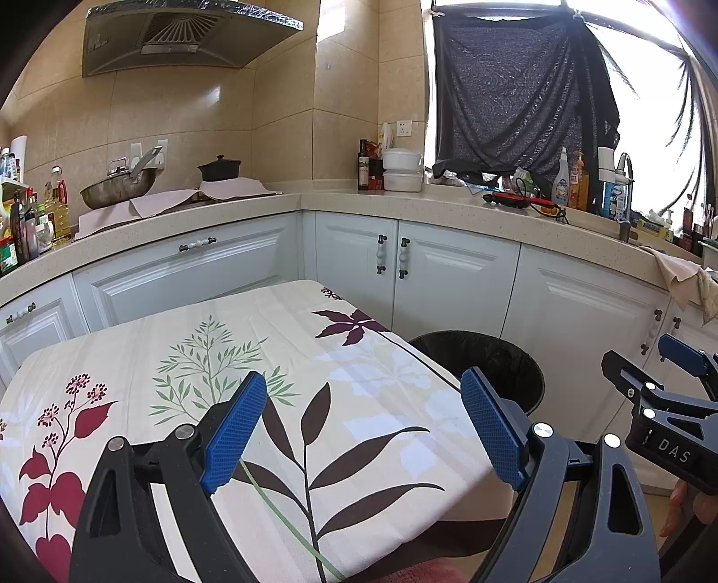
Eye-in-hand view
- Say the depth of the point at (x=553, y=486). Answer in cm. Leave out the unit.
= 4.5
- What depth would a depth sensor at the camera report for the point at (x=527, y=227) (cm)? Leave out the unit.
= 51.1
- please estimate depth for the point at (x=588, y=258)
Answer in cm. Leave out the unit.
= 44.0
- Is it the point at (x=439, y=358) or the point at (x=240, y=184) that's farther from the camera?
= point at (x=240, y=184)
